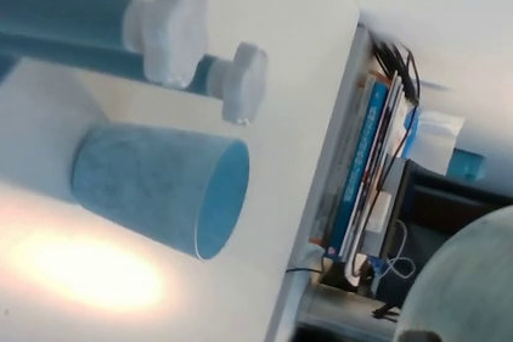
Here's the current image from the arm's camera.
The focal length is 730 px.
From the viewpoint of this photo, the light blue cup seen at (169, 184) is 30 centimetres away.
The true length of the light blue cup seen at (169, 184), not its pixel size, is 7 centimetres.
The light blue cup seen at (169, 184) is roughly 5 centimetres across.
